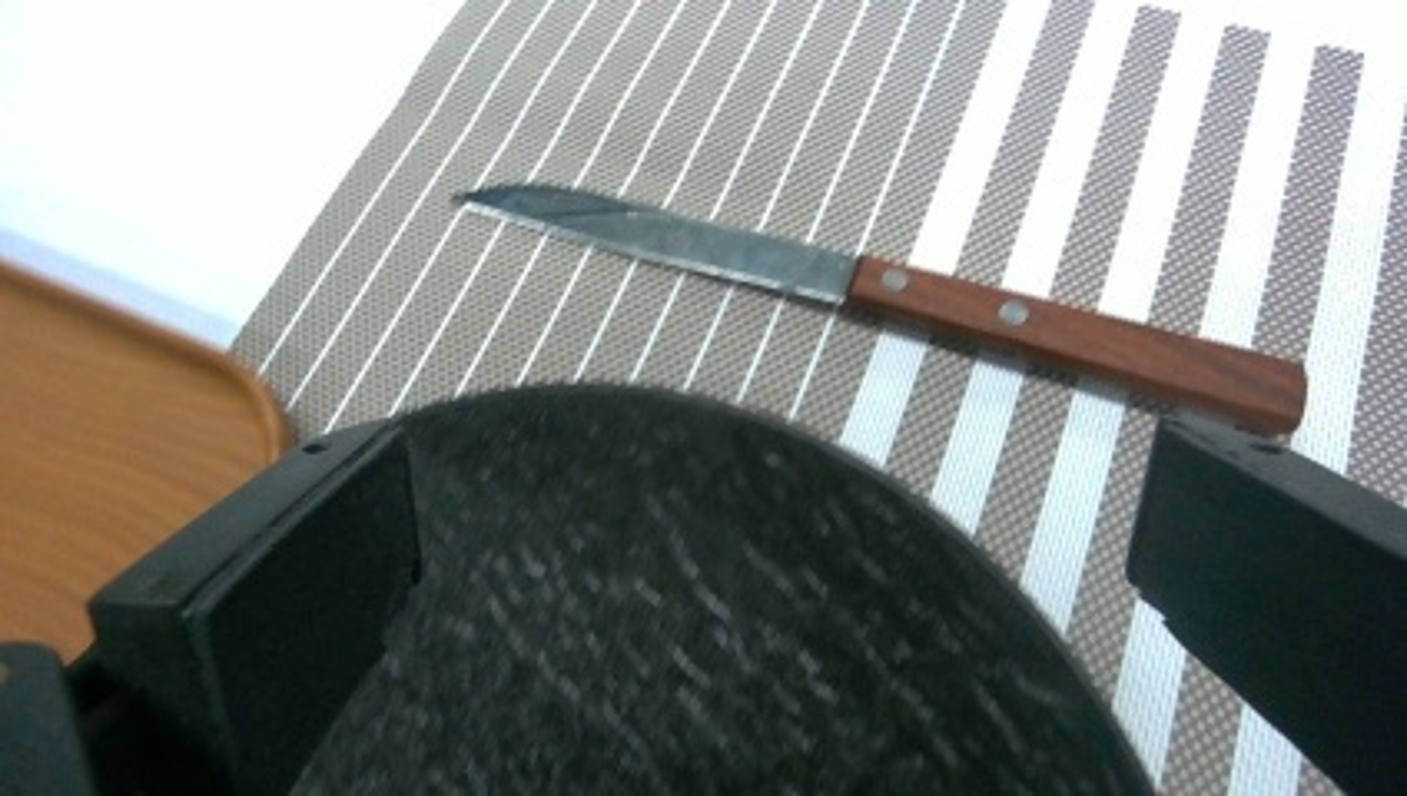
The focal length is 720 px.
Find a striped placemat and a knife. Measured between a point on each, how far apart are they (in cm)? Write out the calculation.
Striped placemat: at (1129, 157), depth ≈ 18.2 cm
Knife: at (1199, 373), depth ≈ 15.2 cm
Gap in the image plane ≈ 5.6 cm
Depth gap = 18.2 − 15.2 = 3.0 cm
Distance = √(gap in the image plane² + depth gap²) = √(5.6² + 3.0²) = 6.4 cm
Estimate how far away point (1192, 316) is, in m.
0.166
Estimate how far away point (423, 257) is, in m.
0.188
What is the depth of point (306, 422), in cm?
17.4
